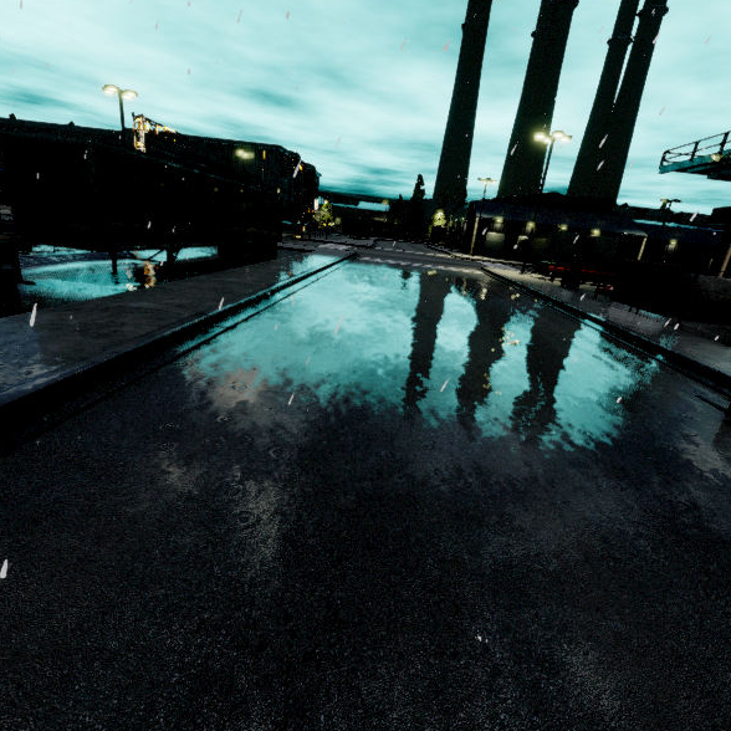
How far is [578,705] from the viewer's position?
224 centimetres

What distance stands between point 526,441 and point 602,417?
2.00 m

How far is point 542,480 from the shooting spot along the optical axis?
4.41 m

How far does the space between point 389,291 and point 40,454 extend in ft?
47.1

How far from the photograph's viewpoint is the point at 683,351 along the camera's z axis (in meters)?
10.6

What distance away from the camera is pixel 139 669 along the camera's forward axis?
221 centimetres

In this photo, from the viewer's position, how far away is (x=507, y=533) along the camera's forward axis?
3.53 m

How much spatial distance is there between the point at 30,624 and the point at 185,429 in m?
2.43

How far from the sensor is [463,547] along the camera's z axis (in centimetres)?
332

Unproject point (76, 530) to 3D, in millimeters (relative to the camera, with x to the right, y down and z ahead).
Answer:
(-2240, 1279, 3107)

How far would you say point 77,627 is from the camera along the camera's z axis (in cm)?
240

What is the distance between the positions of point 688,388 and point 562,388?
3.22m

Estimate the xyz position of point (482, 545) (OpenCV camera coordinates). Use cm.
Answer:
(101, 154, 337)

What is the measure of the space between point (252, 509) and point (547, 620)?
8.07ft

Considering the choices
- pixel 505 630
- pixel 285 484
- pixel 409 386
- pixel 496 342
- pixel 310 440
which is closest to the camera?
pixel 505 630

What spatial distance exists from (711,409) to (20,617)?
975 cm

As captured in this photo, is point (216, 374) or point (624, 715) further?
point (216, 374)

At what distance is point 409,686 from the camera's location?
7.38ft

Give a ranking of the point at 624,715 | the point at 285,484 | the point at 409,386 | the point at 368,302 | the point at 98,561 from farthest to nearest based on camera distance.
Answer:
the point at 368,302, the point at 409,386, the point at 285,484, the point at 98,561, the point at 624,715

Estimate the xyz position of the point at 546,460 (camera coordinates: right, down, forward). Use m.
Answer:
(2.23, 1.17, 4.84)

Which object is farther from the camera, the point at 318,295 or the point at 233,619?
the point at 318,295

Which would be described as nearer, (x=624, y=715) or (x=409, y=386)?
(x=624, y=715)

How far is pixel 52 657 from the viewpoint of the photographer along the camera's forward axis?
223 cm
